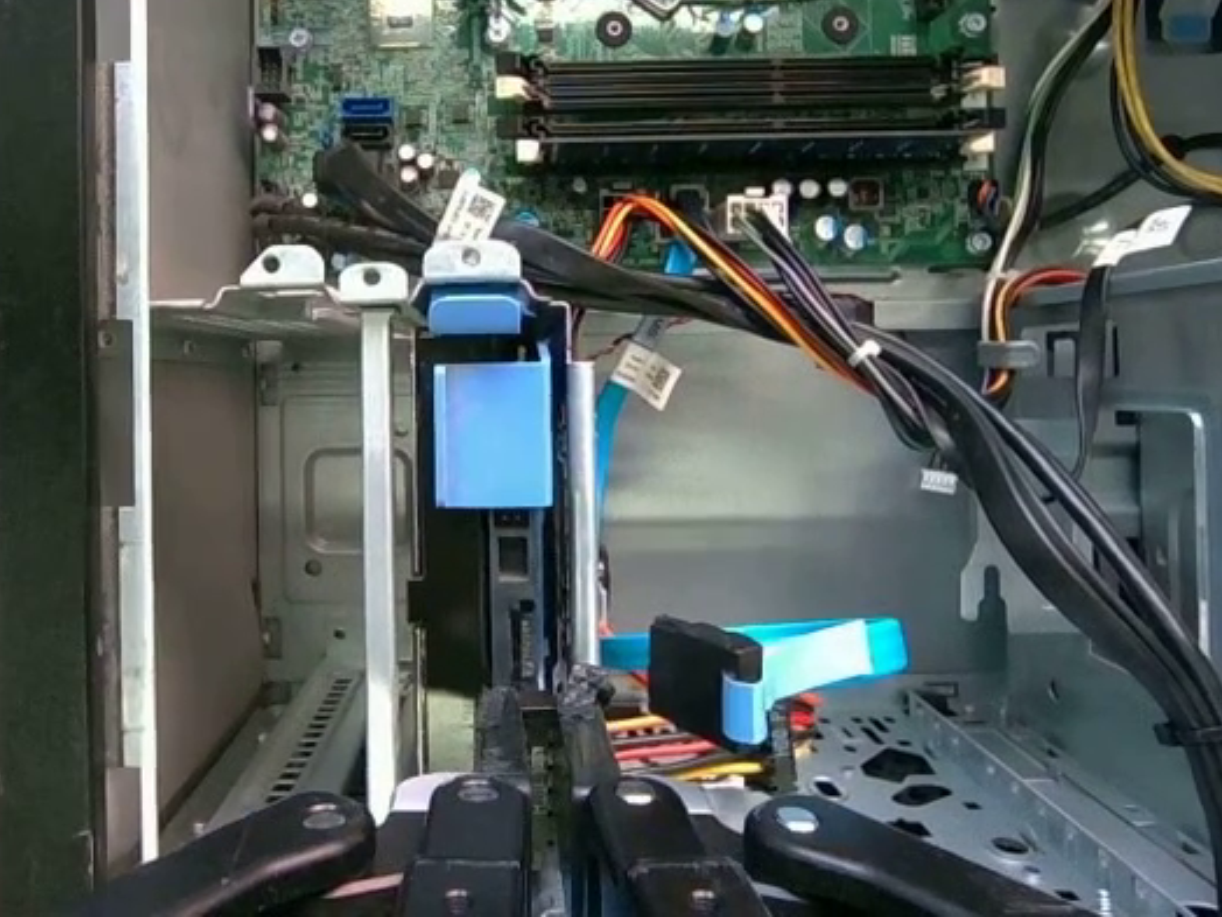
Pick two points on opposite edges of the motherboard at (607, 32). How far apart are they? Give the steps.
True size ≈ 24.1 cm
Opposite edges: (260, 32), (989, 32)
Size in pixels = 989 - 260 = 729 px
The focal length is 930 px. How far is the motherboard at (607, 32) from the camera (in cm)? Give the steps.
Distance from the camera = focal length * true size / size in pixels = 930 * 24.1 / 729 = 30.7 cm
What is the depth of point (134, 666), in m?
0.156
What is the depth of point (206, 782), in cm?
23.0
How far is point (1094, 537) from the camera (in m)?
0.209
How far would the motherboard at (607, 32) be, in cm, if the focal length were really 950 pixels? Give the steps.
Distance from the camera = focal length * true size / size in pixels = 950 * 24.1 / 729 = 31.4 cm
